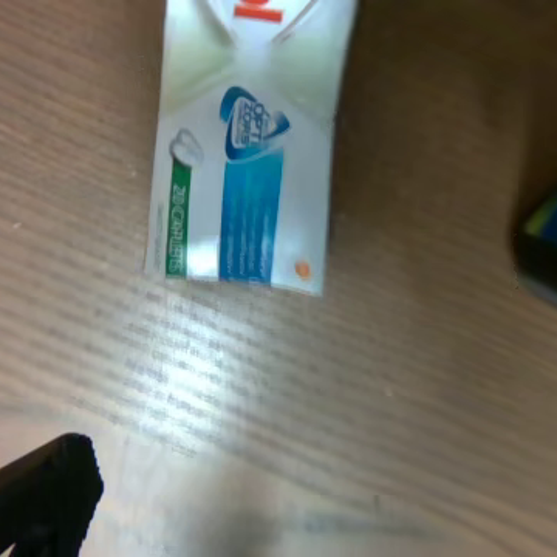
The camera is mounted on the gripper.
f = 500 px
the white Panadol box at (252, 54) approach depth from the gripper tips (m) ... 0.062
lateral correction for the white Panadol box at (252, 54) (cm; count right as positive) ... -1.7
